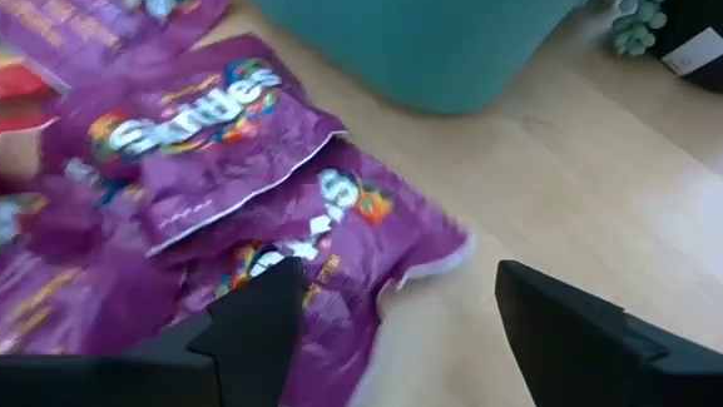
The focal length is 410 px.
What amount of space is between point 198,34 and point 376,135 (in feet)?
0.26

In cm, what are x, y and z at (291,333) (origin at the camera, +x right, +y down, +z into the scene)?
(-1.6, 2.9, 9.2)

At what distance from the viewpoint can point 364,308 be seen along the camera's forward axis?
10.9cm

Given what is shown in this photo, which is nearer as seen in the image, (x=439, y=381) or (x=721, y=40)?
(x=439, y=381)

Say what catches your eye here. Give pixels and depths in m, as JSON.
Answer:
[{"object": "purple packets", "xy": [212, 117], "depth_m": 0.124}]

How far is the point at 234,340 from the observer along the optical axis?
64mm

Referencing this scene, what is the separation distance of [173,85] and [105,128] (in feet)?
0.09

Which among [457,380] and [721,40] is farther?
[721,40]

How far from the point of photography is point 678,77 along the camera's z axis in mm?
184

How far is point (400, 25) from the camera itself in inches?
4.63

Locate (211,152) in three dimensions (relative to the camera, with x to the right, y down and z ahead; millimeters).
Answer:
(-43, -15, 117)

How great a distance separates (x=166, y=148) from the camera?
114 millimetres

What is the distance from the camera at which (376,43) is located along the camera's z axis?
13.0cm

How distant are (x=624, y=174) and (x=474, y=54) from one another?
0.276 ft

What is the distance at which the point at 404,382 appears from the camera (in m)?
0.11

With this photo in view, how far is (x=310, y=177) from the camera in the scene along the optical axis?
12.3 cm

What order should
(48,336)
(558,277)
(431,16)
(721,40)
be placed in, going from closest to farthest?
(48,336) → (431,16) → (558,277) → (721,40)

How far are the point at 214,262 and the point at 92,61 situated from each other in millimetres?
88
